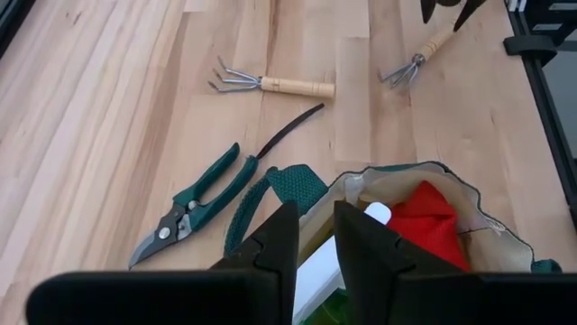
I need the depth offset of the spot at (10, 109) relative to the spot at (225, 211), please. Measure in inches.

about 2.8 inches

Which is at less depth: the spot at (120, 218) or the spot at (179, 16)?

the spot at (120, 218)

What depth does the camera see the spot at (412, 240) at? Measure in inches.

about 6.5 inches

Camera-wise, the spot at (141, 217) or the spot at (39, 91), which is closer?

the spot at (141, 217)

